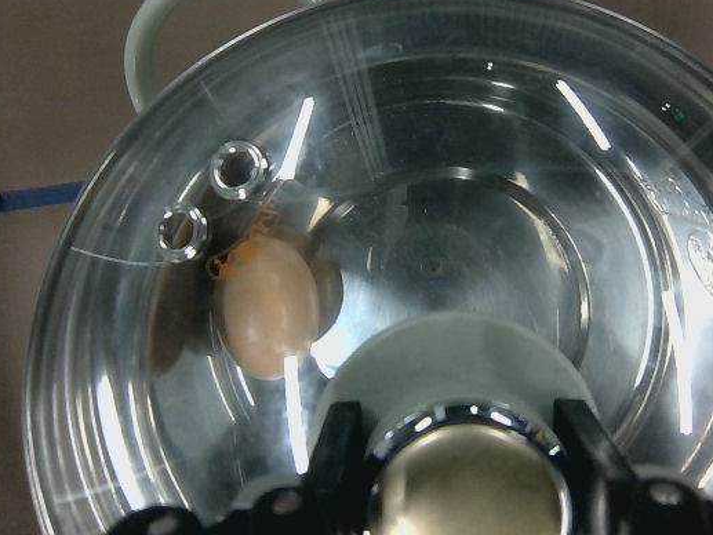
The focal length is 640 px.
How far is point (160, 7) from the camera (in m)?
0.202
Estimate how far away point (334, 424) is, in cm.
14.3
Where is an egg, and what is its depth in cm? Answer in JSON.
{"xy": [269, 294], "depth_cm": 25.4}
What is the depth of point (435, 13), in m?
0.188
